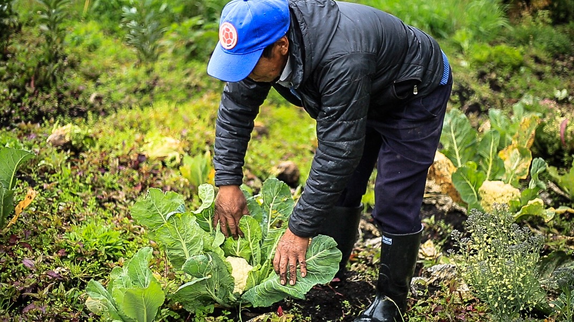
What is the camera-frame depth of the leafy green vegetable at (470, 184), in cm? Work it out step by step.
Opposite edges: (457, 168), (477, 203)
Physical span across the view ~ 29.7 cm
Span in pixels = sqrt((477 - 457)**2 + (203 - 168)**2) = 40 px
Focal length ~ 540 px
Depth = focal length * physical span / span in pixels = 540 * 29.7 / 40 = 400.9 cm
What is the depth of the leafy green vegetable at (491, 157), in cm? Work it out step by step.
Opposite edges: (489, 130), (495, 179)
Physical span across the view ~ 39.0 cm
Span in pixels = sqrt((495 - 489)**2 + (179 - 130)**2) = 49 px
Depth = focal length * physical span / span in pixels = 540 * 39.0 / 49 = 429.8 cm
